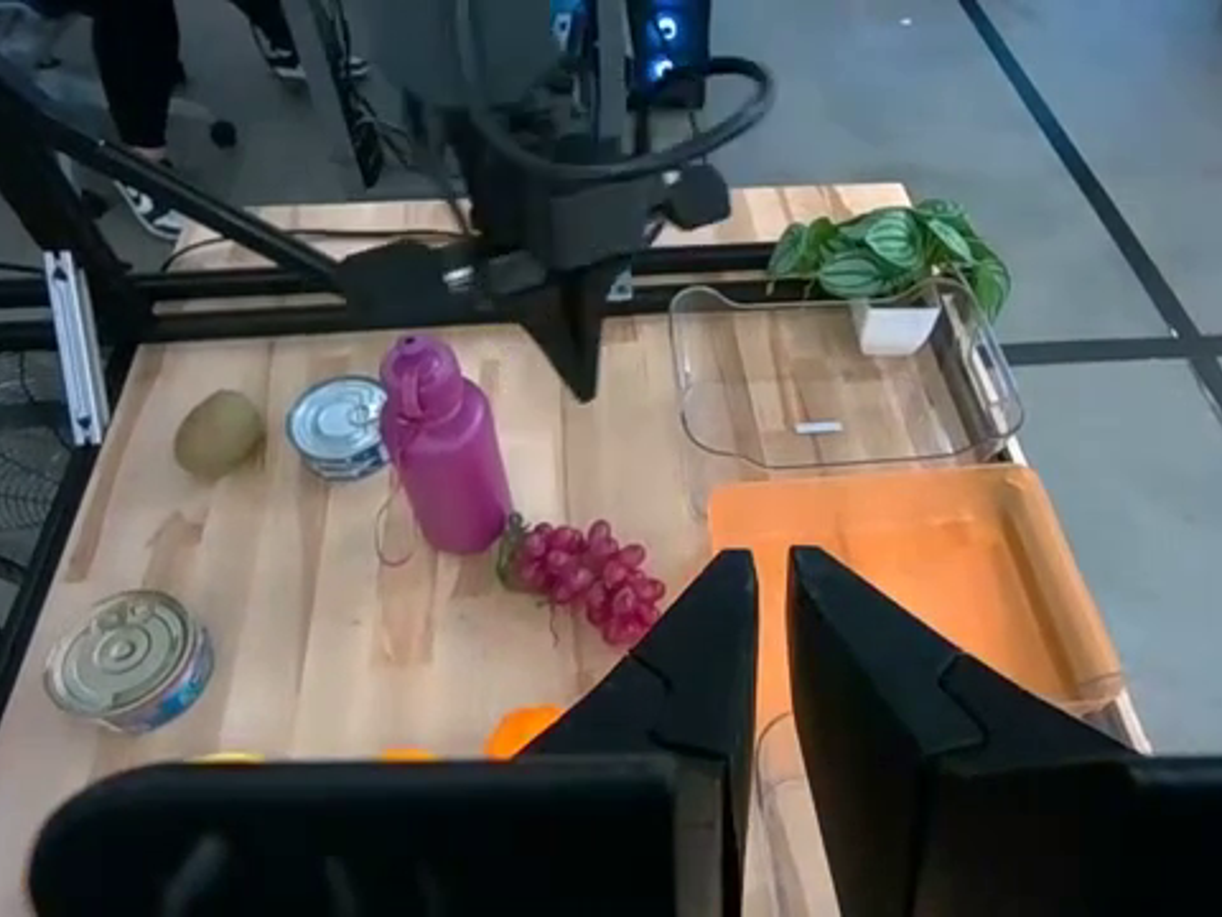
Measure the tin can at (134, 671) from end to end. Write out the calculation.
Actual span ≈ 8.5 cm
Edges: (86, 623), (178, 715)
Span in the image = √((178 - 86)² + (715 - 623)²) = 130 px
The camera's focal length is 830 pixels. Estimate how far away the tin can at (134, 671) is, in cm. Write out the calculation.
Depth = focal length · actual span / span in the image = 830 · 8.5 / 130 = 54.3 cm
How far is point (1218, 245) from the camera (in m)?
2.230
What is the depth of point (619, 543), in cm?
59.5
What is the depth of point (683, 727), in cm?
6.2
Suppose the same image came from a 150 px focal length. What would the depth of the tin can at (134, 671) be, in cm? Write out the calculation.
Depth = focal length · actual span / span in the image = 150 · 8.5 / 130 = 9.8 cm
